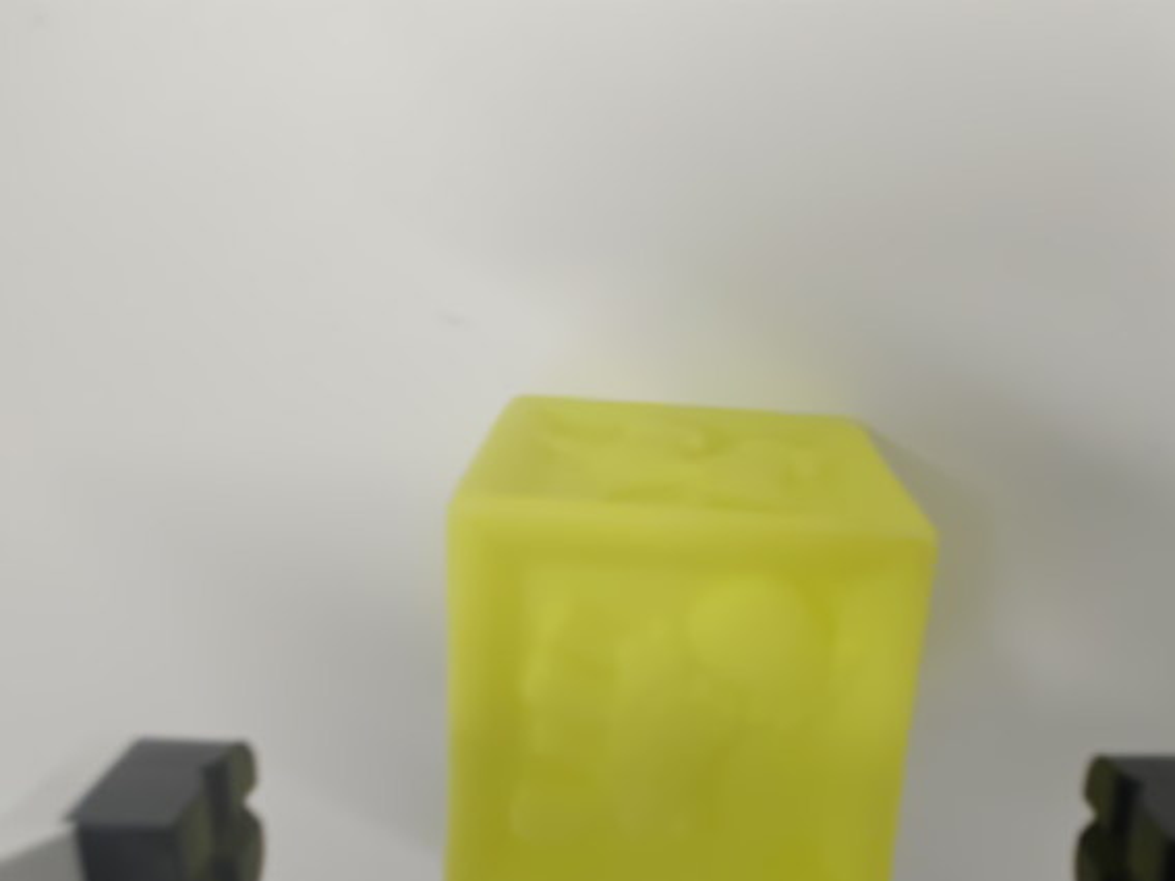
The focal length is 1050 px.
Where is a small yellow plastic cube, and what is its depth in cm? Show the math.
Pixel: (689, 589)
Opposite edges: (450, 656), (911, 679)
Apparent span = √((911 − 450)² + (679 − 656)²) = 462 px
Actual span ≈ 5.3 cm
Depth = focal length × actual span ÷ apparent span = 1050 × 5.3 ÷ 462 = 12.0 cm
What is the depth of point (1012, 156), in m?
0.153
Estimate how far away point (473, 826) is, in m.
0.125
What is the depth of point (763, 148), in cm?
15.3
